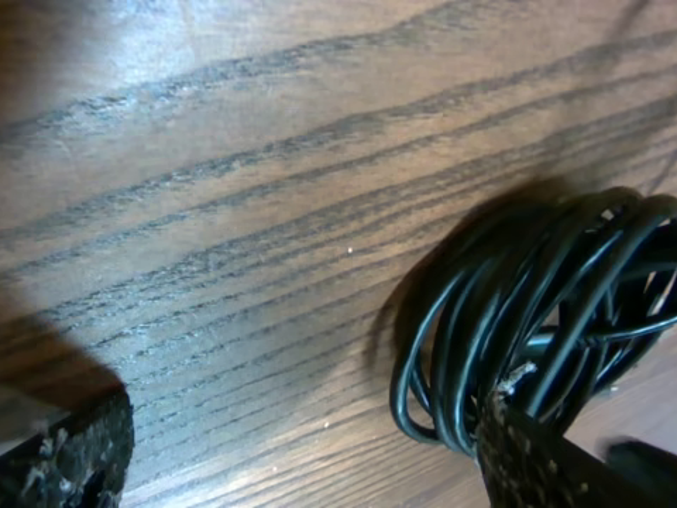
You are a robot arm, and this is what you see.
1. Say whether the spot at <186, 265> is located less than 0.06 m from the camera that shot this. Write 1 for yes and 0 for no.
0
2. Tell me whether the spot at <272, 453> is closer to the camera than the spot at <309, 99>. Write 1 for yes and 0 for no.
0
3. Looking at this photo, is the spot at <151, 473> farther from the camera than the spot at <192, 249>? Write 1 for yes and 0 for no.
1
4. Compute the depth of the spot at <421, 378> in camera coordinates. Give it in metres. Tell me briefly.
0.142 m, roughly.
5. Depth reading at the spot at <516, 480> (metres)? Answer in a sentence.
That's 0.080 m.
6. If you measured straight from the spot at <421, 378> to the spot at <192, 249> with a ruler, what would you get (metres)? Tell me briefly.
About 0.087 m.
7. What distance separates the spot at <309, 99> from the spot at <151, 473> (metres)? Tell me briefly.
Just about 0.093 m.
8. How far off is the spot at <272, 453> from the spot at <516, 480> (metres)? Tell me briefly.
Roughly 0.072 m.
